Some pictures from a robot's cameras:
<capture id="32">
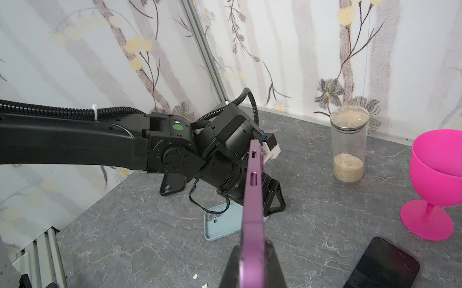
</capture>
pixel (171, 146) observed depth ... 29.0 centimeters
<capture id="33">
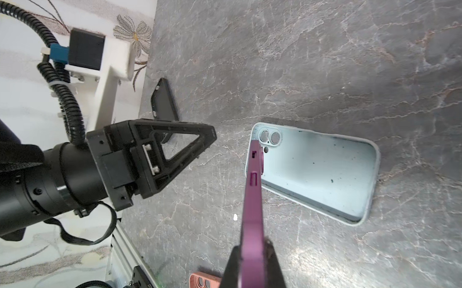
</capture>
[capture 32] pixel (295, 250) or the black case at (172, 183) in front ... pixel (295, 250)
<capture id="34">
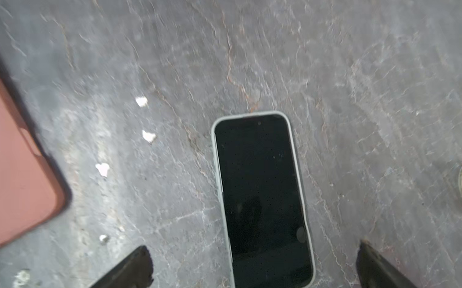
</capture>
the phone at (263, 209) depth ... 18.2 centimeters
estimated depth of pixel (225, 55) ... 20.7 centimeters
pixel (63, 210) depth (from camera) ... 17.2 centimeters
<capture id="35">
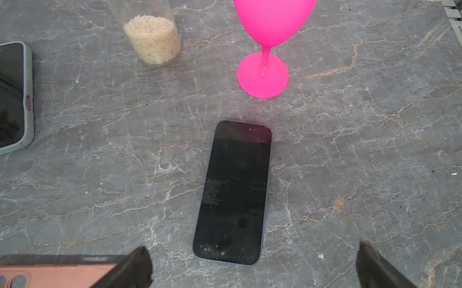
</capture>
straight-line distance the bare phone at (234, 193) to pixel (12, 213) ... 23.3 centimeters
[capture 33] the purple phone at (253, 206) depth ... 8.9 centimeters
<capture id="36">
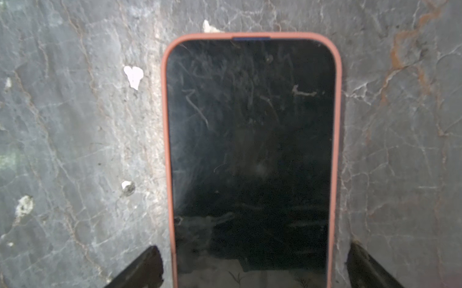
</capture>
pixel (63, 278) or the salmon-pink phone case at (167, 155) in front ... the salmon-pink phone case at (167, 155)
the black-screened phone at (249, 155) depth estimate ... 9.0 centimeters
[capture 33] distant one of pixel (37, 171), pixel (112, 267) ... pixel (112, 267)
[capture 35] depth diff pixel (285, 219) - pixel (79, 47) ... -9.3 centimeters
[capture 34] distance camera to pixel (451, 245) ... 20.8 centimeters
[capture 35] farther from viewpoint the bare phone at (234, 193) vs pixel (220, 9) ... pixel (220, 9)
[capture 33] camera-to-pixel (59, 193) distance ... 19.1 centimeters
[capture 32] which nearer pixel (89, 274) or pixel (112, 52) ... pixel (89, 274)
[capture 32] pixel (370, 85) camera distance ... 48.8 centimeters
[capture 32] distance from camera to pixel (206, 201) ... 55.1 centimeters
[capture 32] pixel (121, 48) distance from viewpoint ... 69.0 centimeters
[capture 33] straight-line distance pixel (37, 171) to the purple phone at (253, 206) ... 19.7 centimeters
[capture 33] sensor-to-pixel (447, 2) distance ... 14.3 centimeters
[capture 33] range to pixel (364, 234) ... 17.4 centimeters
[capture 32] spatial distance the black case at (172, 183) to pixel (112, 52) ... 42.4 centimeters
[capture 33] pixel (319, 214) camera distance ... 20.6 centimeters
